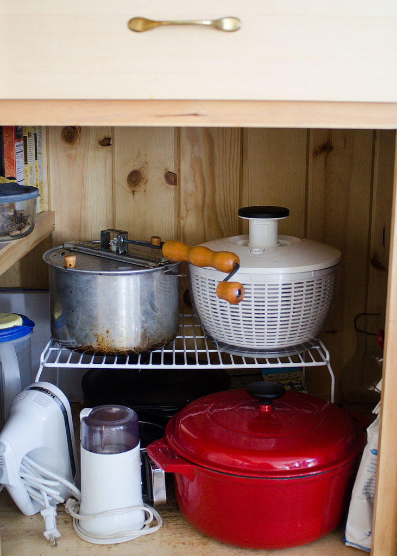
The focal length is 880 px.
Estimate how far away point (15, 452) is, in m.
1.194
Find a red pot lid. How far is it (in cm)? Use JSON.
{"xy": [264, 432], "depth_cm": 120.2}
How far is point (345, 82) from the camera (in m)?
1.039
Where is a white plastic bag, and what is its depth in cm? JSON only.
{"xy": [364, 492], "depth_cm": 117.9}
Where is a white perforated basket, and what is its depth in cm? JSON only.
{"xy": [269, 289], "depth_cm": 124.8}
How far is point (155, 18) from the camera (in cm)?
102.1
